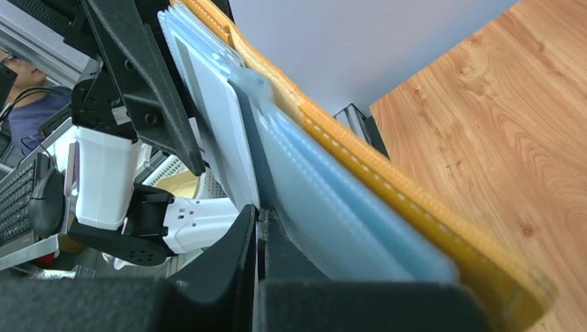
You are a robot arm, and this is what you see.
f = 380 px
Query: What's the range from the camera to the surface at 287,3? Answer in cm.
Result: 60.8
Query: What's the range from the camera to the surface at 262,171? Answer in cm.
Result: 12.7
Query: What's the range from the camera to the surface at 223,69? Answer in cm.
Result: 11.6
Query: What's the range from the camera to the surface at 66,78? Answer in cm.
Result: 62.0
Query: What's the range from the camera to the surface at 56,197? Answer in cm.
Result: 50.9
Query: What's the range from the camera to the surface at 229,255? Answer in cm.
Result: 9.2
